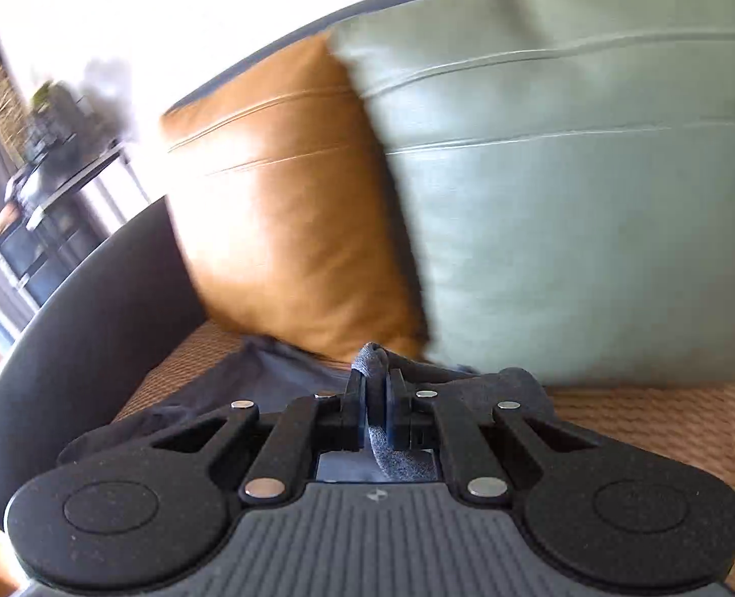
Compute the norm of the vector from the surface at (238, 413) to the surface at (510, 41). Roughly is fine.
About 12 inches, straight-line.
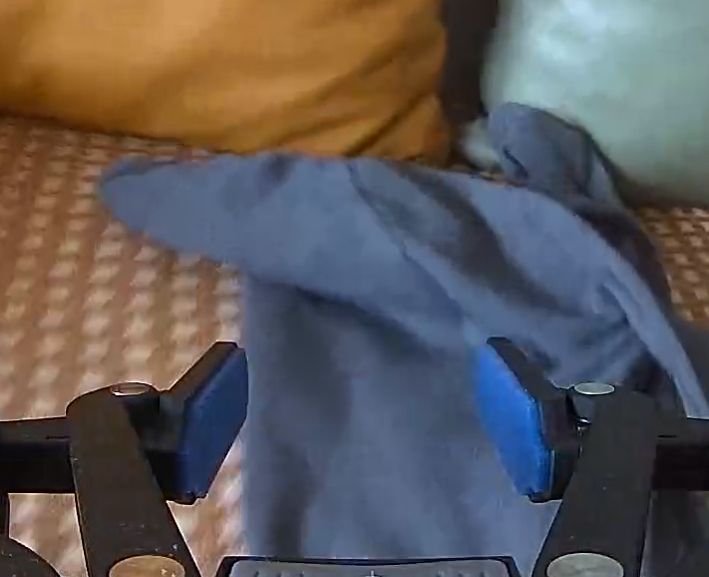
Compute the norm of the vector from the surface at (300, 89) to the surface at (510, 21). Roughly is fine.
About 5 inches, straight-line.
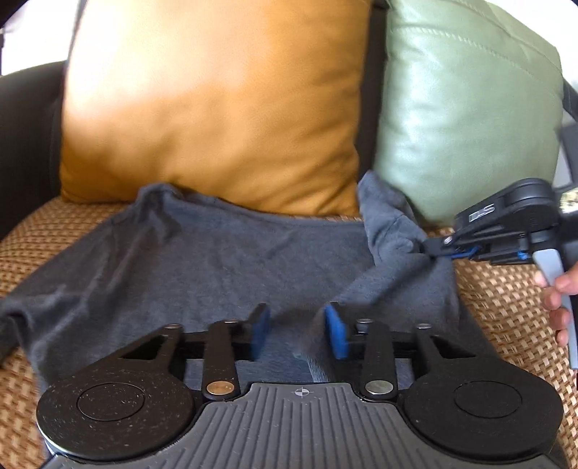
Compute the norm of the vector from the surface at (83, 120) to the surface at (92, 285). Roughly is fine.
About 8 inches, straight-line.
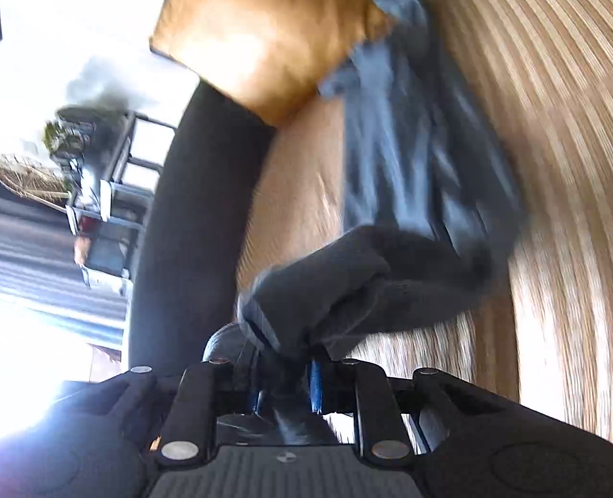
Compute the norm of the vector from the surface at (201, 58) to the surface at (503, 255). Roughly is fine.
About 28 inches, straight-line.
